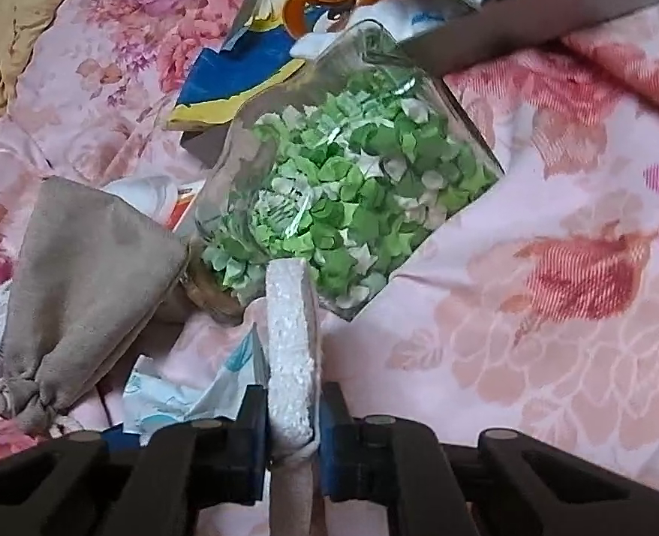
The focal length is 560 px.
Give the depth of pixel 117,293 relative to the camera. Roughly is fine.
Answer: Estimated at 0.27 m.
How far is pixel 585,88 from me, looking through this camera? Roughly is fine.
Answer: Its depth is about 0.25 m.
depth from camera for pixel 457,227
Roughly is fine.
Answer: Somewhere near 0.24 m.
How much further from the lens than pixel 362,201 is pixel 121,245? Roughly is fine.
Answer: Approximately 0.04 m.
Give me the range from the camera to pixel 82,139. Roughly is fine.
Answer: Looks like 0.53 m.
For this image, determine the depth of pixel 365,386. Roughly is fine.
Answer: Around 0.21 m.
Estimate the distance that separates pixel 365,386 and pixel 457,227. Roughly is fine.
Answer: ~0.08 m
